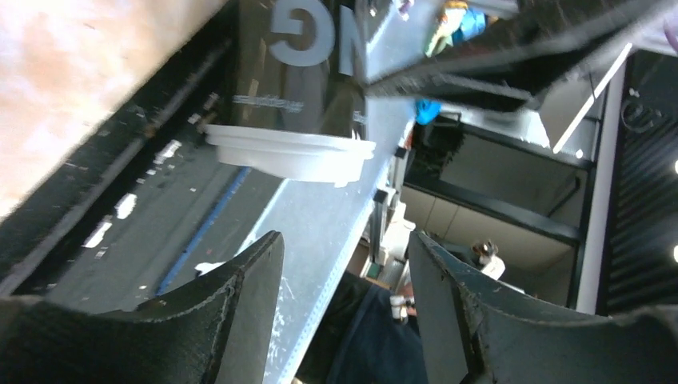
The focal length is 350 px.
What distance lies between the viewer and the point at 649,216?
3264 millimetres

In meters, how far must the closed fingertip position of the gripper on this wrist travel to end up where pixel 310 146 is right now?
0.043

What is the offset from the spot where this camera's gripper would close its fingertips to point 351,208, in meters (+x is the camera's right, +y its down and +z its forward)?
(0.011, 0.008, 0.428)

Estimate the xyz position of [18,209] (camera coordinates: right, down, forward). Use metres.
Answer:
(-0.116, 0.006, 0.121)

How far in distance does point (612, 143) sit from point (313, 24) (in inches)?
218.05

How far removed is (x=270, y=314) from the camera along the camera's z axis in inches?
4.80

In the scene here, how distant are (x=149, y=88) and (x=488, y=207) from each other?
4.576 meters

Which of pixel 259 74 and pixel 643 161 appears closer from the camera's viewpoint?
pixel 259 74

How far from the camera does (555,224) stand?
4.182m

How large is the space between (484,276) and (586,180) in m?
5.314

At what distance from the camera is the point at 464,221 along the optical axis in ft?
14.832

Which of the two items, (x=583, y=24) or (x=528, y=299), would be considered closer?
(x=528, y=299)

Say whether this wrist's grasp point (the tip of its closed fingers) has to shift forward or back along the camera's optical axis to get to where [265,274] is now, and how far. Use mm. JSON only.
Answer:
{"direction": "back", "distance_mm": 38}

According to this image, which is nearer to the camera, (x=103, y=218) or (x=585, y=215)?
(x=103, y=218)

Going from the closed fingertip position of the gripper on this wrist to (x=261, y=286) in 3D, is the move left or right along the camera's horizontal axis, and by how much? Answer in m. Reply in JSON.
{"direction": "left", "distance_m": 0.026}

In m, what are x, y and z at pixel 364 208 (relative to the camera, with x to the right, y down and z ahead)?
(0.040, 0.032, 0.690)

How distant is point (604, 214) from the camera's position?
405.9cm

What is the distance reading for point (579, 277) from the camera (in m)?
3.835

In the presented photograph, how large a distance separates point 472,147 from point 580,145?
149.1 cm

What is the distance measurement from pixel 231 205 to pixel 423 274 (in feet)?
0.524

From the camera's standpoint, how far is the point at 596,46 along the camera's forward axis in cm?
11.7

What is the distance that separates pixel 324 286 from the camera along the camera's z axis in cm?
59.1

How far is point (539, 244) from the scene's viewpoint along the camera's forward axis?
167.03 inches

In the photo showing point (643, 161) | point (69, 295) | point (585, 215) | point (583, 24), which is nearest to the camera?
point (583, 24)

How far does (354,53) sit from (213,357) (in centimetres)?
14.2

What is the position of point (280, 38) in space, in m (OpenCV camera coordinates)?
(-0.029, -0.069, 0.155)

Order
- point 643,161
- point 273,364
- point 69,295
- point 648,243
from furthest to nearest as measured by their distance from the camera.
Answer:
point 643,161, point 648,243, point 273,364, point 69,295
